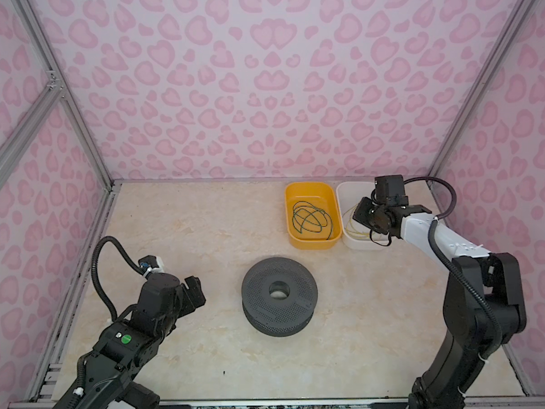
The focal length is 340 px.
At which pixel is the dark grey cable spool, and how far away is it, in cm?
(269, 315), 84.4 cm
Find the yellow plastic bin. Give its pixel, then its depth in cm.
(313, 210), 111.9 cm
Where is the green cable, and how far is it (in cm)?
(306, 216), 111.1 cm
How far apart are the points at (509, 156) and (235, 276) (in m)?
0.819
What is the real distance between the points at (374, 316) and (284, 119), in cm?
63.8
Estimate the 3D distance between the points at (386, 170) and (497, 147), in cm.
35.1
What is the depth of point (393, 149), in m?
1.173
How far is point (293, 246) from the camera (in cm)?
104.8
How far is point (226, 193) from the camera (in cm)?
119.7
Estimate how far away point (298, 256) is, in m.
1.028
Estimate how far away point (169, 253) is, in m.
1.048
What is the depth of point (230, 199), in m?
1.185
